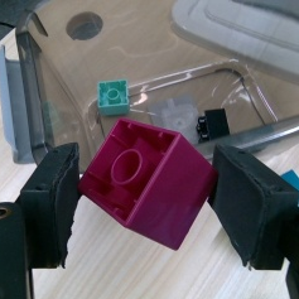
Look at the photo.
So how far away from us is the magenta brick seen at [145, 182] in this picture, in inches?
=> 3.5 inches
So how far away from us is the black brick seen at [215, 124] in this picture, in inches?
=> 10.1 inches
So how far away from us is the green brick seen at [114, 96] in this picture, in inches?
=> 11.6 inches
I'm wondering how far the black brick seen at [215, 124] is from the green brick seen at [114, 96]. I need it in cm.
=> 10.9 centimeters
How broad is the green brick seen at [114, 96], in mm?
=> 33 millimeters
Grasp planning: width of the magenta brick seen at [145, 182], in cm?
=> 4.1 centimeters
